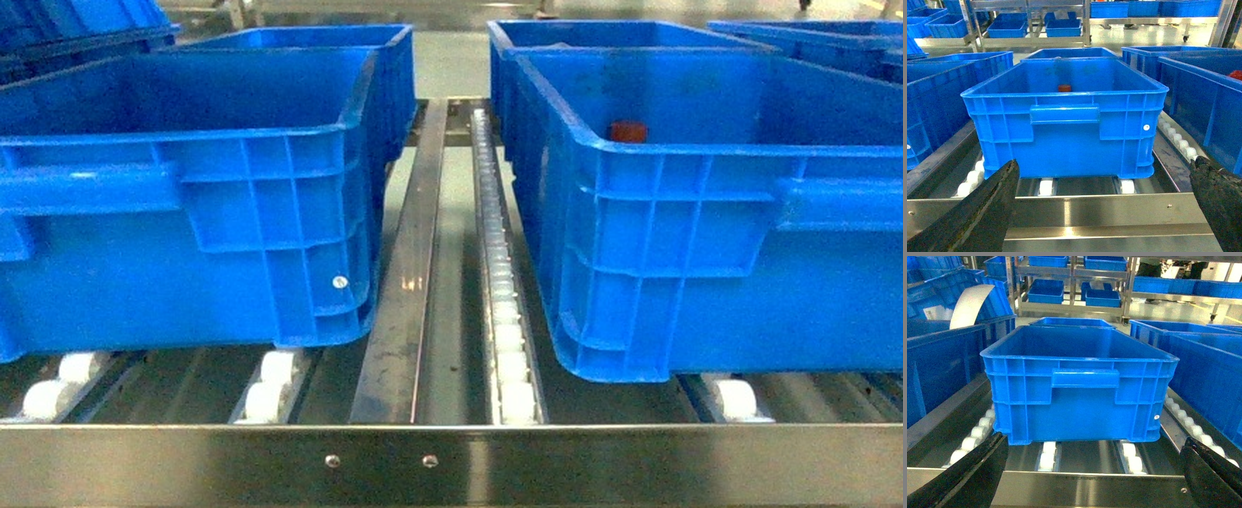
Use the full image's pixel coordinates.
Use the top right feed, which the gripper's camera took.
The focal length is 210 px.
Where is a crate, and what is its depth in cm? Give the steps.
Pixel: (1064, 126)
Endpoints: (969, 113), (1159, 113)
Apparent size = 1159 - 969 = 190 px
Physical size: about 29.5 cm
Depth = focal length * physical size / apparent size = 210 * 29.5 / 190 = 32.6 cm
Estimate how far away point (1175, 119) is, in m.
0.63
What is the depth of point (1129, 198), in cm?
30.4
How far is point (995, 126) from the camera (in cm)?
32.4
